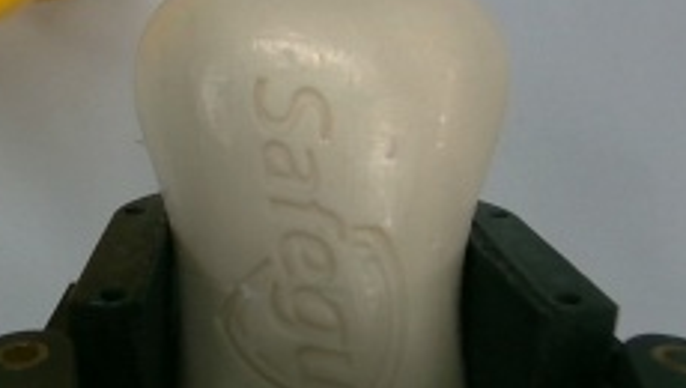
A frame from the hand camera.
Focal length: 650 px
Can you tell if the spot at (547, 79) is more than 5 inches away from the camera?
(a) No (b) Yes
b
Answer this for the image: the spot at (266, 326) closer to the camera than the spot at (37, 240)?
(a) No (b) Yes
b
Camera-to-spot at (445, 311) range?
(a) 2 inches (b) 3 inches
b
Which is farther out, the spot at (105, 171) or the spot at (639, 383)?
(a) the spot at (105, 171) (b) the spot at (639, 383)
a
What's the distance to the spot at (425, 288) from the camera position?
(a) 3 inches (b) 6 inches
a
Can you estimate how far the spot at (105, 171) is from the spot at (445, 311)?
(a) 4 inches (b) 9 inches (c) 36 inches (d) 18 inches
a
